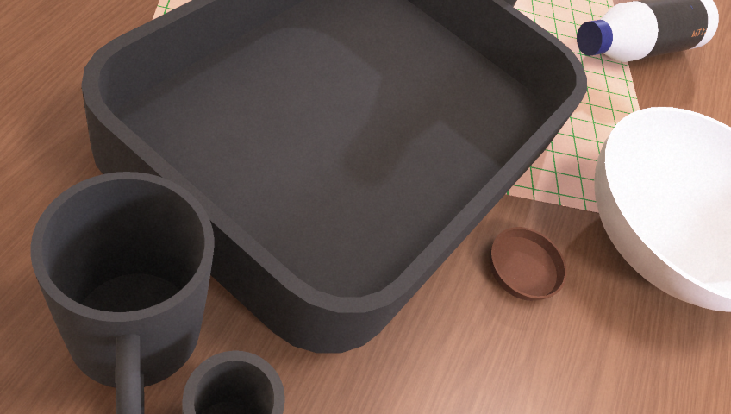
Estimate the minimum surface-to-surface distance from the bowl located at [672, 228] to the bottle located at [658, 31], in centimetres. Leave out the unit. 10
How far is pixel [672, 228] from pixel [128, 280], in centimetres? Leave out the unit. 39
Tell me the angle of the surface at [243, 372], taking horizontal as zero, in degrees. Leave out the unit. 89
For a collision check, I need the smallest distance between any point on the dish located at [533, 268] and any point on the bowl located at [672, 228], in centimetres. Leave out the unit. 3
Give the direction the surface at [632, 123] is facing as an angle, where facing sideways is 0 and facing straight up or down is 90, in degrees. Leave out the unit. 8
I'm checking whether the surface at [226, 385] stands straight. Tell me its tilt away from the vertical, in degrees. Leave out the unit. 1
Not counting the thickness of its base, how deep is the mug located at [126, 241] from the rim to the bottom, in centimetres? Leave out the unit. 9
